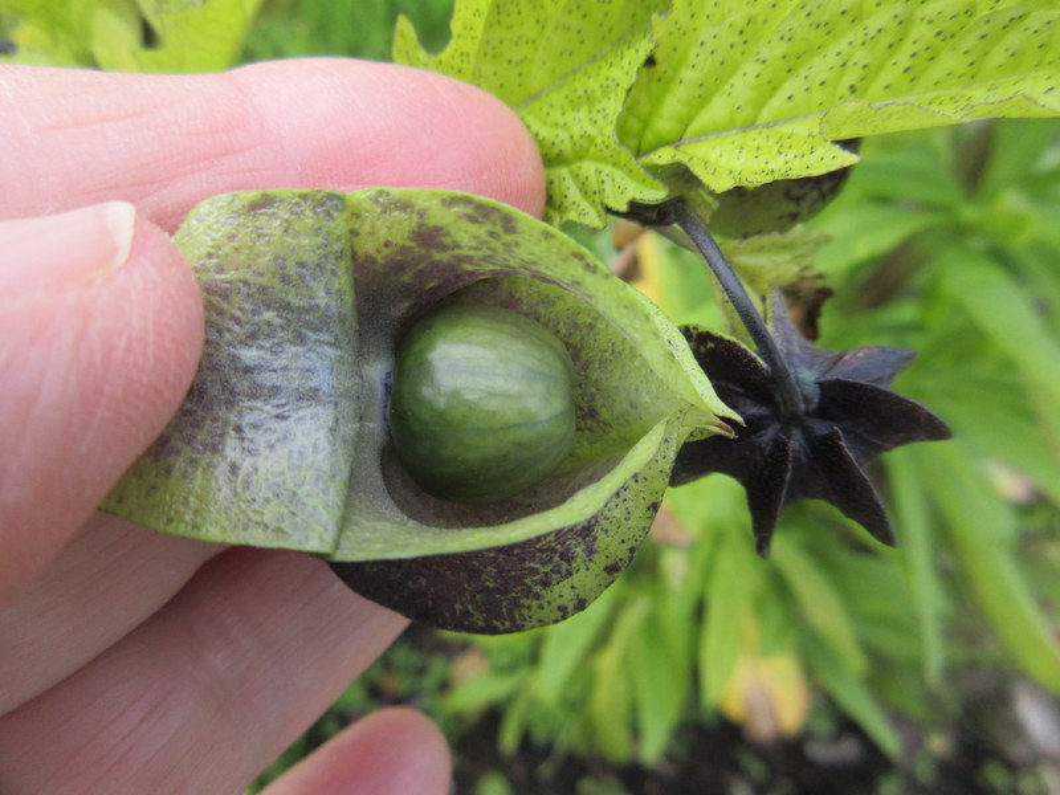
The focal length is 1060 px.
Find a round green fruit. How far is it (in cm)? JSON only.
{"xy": [481, 403], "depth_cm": 7.6}
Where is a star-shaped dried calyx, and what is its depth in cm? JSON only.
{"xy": [806, 424], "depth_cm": 7.5}
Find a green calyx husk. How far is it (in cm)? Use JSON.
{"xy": [331, 400], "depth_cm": 7.6}
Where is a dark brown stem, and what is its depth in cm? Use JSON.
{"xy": [743, 308], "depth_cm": 7.2}
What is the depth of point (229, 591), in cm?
10.6
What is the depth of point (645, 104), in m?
0.08
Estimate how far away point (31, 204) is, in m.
0.08
